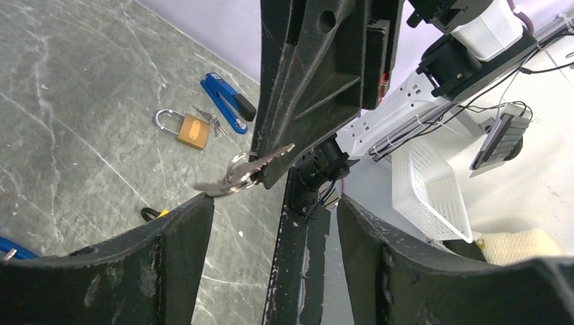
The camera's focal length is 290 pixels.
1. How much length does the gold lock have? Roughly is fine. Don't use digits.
Ten centimetres.
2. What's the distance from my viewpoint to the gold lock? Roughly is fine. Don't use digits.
Fifty-five centimetres.
